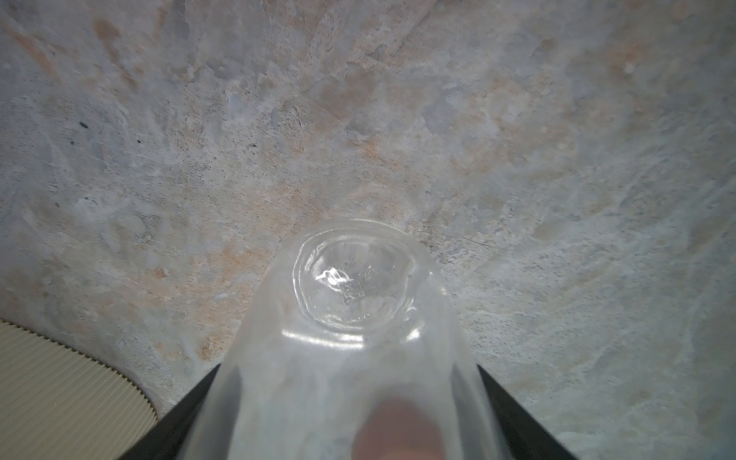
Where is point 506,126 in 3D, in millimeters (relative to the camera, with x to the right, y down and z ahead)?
(76, -48, 127)

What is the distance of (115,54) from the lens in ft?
0.423

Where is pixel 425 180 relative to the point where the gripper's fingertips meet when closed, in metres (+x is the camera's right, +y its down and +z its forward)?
(0.038, -0.075, 0.042)

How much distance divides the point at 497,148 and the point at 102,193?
0.223m

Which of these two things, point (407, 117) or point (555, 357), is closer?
point (407, 117)

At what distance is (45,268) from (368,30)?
24.6 centimetres

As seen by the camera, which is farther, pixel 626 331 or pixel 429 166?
pixel 626 331

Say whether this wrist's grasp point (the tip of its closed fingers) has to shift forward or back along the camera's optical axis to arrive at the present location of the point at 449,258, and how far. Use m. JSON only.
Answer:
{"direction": "forward", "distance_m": 0.055}

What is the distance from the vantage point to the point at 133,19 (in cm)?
12.4

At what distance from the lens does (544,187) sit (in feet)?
0.440

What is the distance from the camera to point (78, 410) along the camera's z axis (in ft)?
0.557

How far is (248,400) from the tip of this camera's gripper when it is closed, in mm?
97

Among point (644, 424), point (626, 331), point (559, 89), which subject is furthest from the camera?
point (644, 424)

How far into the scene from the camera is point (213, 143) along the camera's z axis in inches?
5.46

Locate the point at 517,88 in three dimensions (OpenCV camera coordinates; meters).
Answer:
(0.078, -0.062, 0.121)

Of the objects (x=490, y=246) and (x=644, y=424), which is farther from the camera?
(x=644, y=424)

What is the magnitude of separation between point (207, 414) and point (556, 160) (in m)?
0.177

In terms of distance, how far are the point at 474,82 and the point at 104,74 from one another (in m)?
0.186

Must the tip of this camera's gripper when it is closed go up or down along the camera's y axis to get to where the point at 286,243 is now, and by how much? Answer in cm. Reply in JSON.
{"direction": "up", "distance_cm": 4.3}

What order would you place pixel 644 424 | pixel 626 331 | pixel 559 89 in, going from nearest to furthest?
1. pixel 559 89
2. pixel 626 331
3. pixel 644 424

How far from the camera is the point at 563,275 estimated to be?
0.487ft

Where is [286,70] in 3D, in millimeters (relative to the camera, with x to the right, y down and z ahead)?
(-32, -73, 126)

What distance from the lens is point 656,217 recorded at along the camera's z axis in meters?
0.135

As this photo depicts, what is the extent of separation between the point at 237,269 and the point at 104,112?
10.5cm

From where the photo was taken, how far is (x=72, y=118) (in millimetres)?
140

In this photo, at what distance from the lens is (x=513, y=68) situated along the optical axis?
0.119 metres

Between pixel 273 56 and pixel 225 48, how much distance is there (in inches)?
0.92
